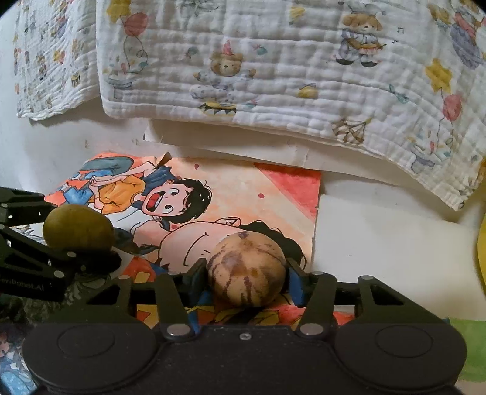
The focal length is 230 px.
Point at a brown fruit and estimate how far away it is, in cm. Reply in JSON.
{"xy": [247, 263], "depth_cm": 12.4}
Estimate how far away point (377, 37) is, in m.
0.122
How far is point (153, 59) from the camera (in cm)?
16.9
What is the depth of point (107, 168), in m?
0.288
